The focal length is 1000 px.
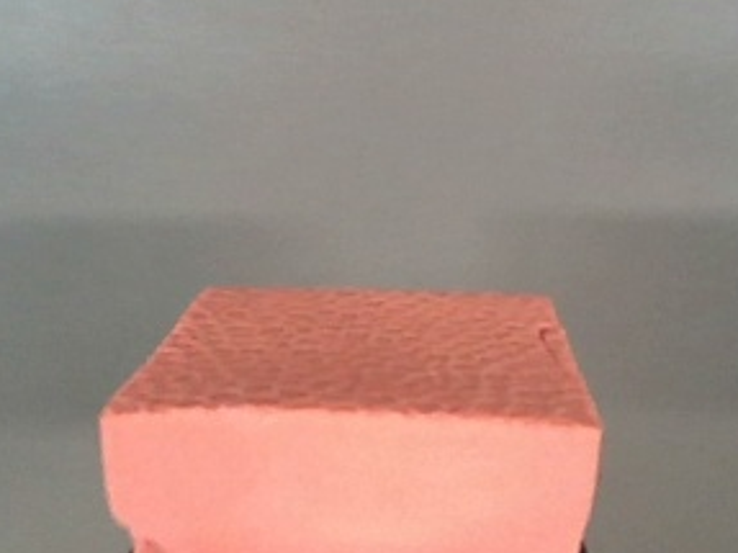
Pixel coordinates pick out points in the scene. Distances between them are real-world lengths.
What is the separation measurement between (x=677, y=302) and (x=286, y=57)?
0.502ft

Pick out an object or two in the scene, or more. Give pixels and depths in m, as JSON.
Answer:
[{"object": "orange block", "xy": [351, 443], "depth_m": 0.123}]

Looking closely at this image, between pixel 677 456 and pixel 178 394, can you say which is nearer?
pixel 178 394

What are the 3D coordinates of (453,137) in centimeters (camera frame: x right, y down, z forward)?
(2.8, -4.6, 32.4)

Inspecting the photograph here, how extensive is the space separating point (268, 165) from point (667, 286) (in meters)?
0.139

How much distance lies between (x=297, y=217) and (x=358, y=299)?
0.167 metres

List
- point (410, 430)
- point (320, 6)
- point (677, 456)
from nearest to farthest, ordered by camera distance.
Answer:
point (410, 430) → point (320, 6) → point (677, 456)

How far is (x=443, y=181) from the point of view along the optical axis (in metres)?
0.328

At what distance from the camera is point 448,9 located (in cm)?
31.5

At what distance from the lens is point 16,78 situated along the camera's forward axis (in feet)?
1.094

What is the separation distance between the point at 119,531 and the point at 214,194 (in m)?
0.127

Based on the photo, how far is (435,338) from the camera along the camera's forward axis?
152mm

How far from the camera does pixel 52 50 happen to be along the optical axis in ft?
1.083

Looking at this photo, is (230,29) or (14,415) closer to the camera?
(230,29)

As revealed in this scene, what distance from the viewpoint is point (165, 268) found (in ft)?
1.127

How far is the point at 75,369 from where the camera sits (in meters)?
0.355

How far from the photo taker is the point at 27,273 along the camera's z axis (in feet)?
1.143

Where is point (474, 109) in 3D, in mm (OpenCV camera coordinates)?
(35, -55, 321)
